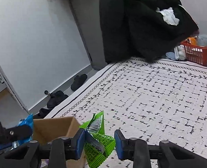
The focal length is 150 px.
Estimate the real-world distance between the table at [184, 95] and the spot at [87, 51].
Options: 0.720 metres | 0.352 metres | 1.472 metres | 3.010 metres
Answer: 1.472 metres
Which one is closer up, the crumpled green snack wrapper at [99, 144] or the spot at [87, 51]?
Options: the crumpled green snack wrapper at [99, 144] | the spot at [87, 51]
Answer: the crumpled green snack wrapper at [99, 144]
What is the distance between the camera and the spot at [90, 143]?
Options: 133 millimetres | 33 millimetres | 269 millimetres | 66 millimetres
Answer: 133 millimetres
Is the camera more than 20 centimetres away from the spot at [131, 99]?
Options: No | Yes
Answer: Yes
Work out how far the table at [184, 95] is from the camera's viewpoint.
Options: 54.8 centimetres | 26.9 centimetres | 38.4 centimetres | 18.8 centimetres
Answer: 38.4 centimetres
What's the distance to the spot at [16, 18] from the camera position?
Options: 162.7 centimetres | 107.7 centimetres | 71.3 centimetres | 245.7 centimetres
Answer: 107.7 centimetres
